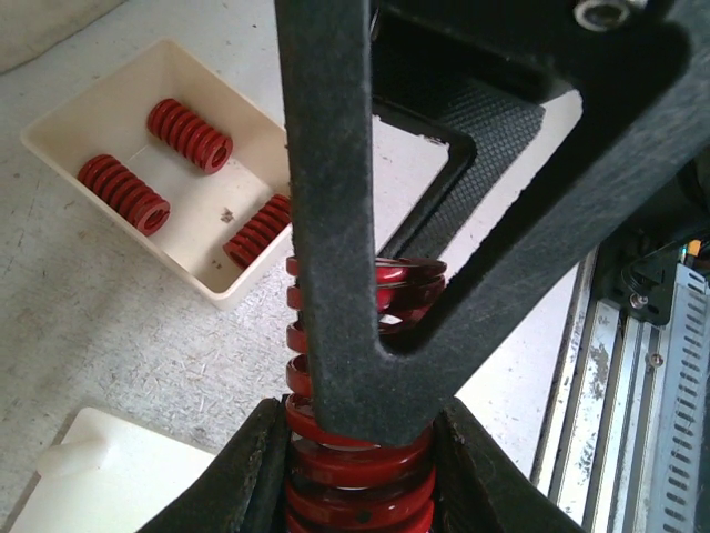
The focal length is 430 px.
1. Which has the larger depth value, pixel (362,470) or pixel (186,362)?
pixel (186,362)
2. What distance separates pixel (152,214) from the camera in millimeters? Number only.
285
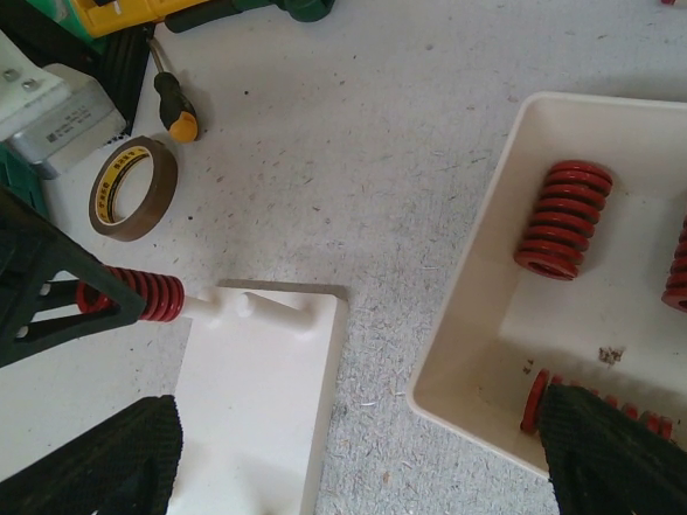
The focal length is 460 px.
3. Which has the larger depth value, pixel (533,453) or pixel (288,271)?
pixel (288,271)
4. What distance separates pixel (441,214) from the camera in millimeters? Number only.
275
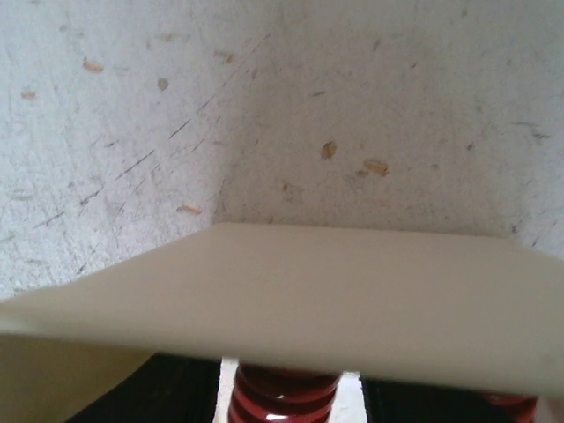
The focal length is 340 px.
5. Which has the larger depth value, pixel (36,147) or pixel (317,382)?
pixel (36,147)
6. What distance separates pixel (450,155) from the camera in millimeters? Number only.
95
